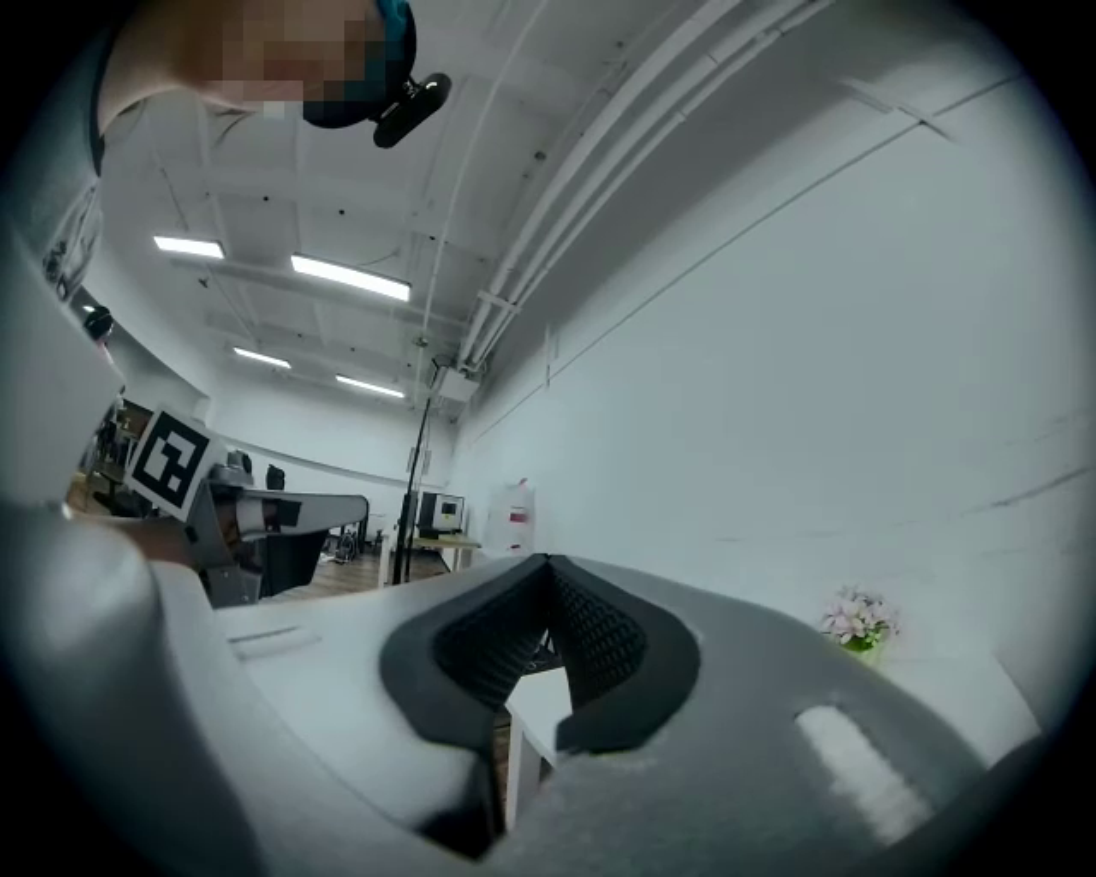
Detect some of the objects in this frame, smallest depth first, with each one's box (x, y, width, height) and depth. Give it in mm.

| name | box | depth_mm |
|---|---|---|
| wooden desk | [378, 531, 103, 57] | 2239 |
| computer monitor | [418, 493, 46, 45] | 2732 |

